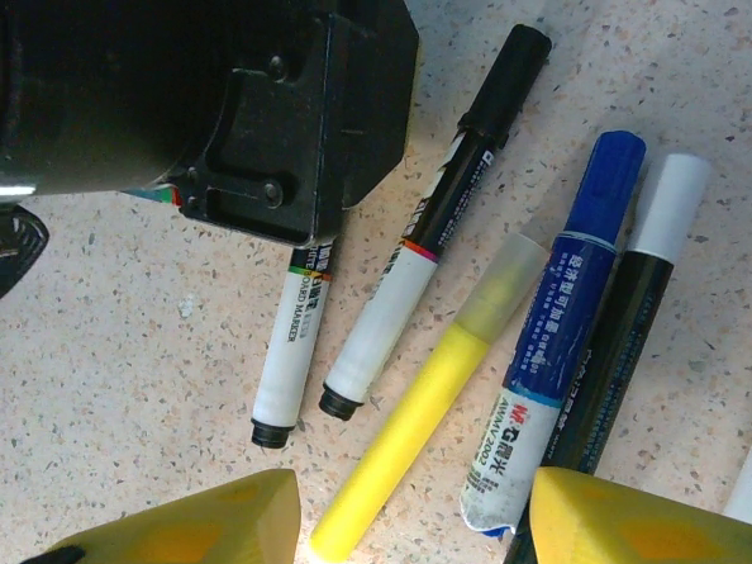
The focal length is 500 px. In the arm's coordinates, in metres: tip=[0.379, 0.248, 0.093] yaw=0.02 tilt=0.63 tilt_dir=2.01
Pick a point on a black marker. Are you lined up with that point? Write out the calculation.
Black marker: at (671, 195)
Where the gripper would land if it went straight down: (474, 439)
Offset right in the picture ≈ 0.060 m
Offset up in the picture ≈ 0.072 m
Picture right, in the arm's axes = (cos(yaw), sin(yaw)) = (cos(0.02), sin(0.02)) = (1.000, 0.020)
Picture up, in the arm's axes = (-sin(yaw), cos(yaw)) = (-0.020, 1.000)
Move = offset right * picture right + offset up * picture up = 0.060 * (1.000, 0.020) + 0.072 * (-0.020, 1.000) = (0.059, 0.073) m
Goal = tip + move = (0.379, 0.248) + (0.059, 0.073) = (0.438, 0.321) m
Length of the move = sqrt(0.059^2 + 0.073^2) = 0.094 m
Lined up (within 0.02 m)? 0.094 >= 0.02, so no
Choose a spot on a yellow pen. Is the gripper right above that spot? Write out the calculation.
Yellow pen: at (513, 273)
Where the gripper would land if it went straight down: (474, 439)
Offset right in the picture ≈ 0.014 m
Offset up in the picture ≈ 0.053 m
Picture right, in the arm's axes = (cos(yaw), sin(yaw)) = (cos(0.02), sin(0.02)) = (1.000, 0.020)
Picture up, in the arm's axes = (-sin(yaw), cos(yaw)) = (-0.020, 1.000)
Move = offset right * picture right + offset up * picture up = 0.014 * (1.000, 0.020) + 0.053 * (-0.020, 1.000) = (0.013, 0.053) m
Goal = tip + move = (0.379, 0.248) + (0.013, 0.053) = (0.392, 0.301) m
Length of the move = sqrt(0.013^2 + 0.053^2) = 0.055 m
Lined up (within 0.02 m)? 0.055 >= 0.02, so no
